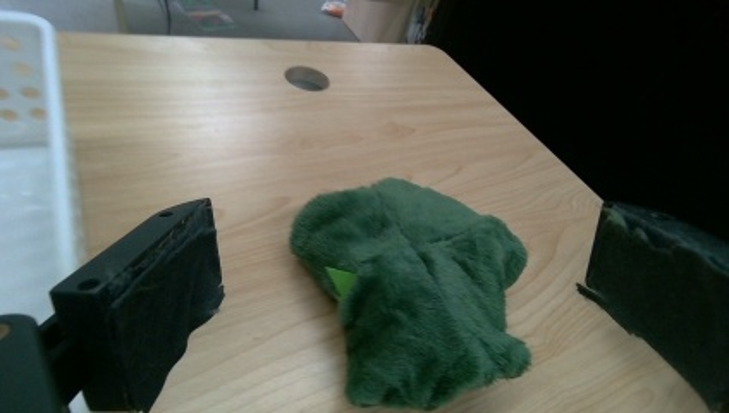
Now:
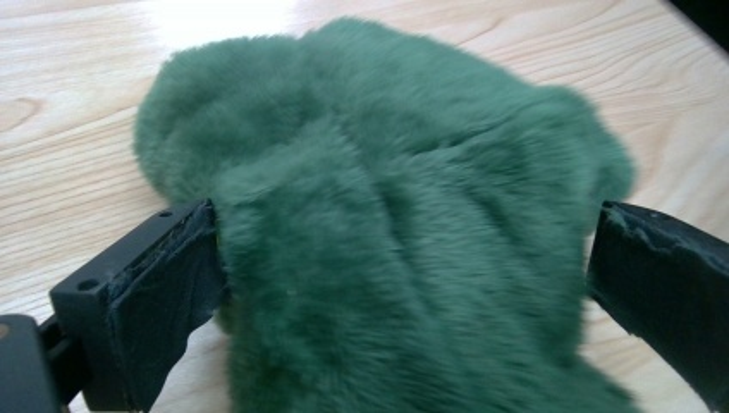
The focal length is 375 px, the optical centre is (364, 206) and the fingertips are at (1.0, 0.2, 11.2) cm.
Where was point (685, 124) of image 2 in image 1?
[570, 232]
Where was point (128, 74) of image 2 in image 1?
[262, 196]
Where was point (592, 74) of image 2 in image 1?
[515, 201]
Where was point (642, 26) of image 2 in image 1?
[544, 172]
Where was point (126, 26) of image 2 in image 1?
[257, 169]
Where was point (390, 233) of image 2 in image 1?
[427, 272]
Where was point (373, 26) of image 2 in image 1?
[404, 183]
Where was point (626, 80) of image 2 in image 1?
[535, 205]
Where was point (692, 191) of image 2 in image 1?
[574, 270]
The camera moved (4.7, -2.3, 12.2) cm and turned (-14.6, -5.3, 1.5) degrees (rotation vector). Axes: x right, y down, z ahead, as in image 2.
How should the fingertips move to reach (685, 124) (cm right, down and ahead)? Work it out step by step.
Match in image 1: (570, 232)
Lens distortion: small
Without the rotation = (570, 232) rotated by (14.6, 5.3, -1.5) degrees = (621, 128)
Disparity in x = 621 - 685 = -64 px
Pixels from centre = 621 - 364 = 257 px
Depth = (focal length × move right - pixels from centre × move ahead) / disparity = (375 × 4.7 - 257 × 12.2) / (-64) = (1762.5 - 3135.4) / (-64) = -1372.9 / (-64) = 21.5 cm
Right of the camera ≈ 18.6 cm
Down from the camera ≈ -4.8 cm
Offset = (right, down, depth) - fingertips = (18.6, -4.8, 21.5) - (1.0, 0.2, 11.2) = (17.6, -5.0, 10.3) cm
Between the fingers? no
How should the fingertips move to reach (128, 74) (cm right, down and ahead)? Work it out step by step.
Match in image 1: (262, 196)
Lens distortion: small
Without the rotation = (262, 196) rotated by (14.6, 5.3, -1.5) degrees = (294, 101)
Disparity in x = 294 - 128 = 166 px
Pixels from centre = 294 - 364 = -70 px
Depth = (focal length × move right - pixels from centre × move ahead) / disparity = (375 × 4.7 - (-70) × 12.2) / 166 = (1762.5 - (-854)) / 166 = 2616.5 / 166 = 15.8 cm
Right of the camera = (x - centre x) × depth / focal length = (128 - 364) × 15.8 / 375 = -9.9 cm
Down from the camera = (y - centre y) × depth / focal length = (74 - 206) × 15.8 / 375 = -5.6 cm
Offset = (right, down, depth) - fingertips = (-9.9, -5.6, 15.8) - (1.0, 0.2, 11.2) = (-10.9, -5.8, 4.6) cm
Between the fingers? no
